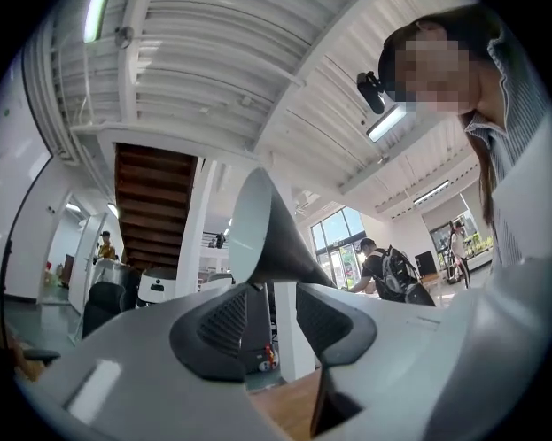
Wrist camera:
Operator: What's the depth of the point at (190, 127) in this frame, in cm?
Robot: The point at (190, 127) sits about 120.7 centimetres away.
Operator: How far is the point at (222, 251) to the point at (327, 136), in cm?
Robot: It comes to 624.7 centimetres.
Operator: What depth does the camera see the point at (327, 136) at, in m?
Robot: The depth is 1.571 metres.
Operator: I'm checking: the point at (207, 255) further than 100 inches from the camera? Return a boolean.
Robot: true
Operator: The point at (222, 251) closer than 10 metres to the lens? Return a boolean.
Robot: true
